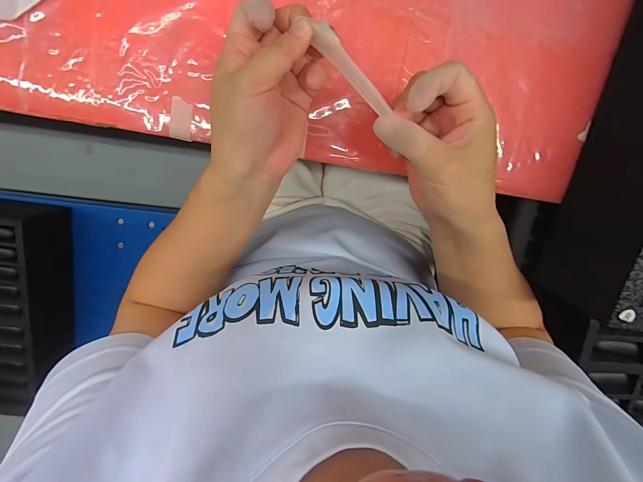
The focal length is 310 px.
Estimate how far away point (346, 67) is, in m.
0.199
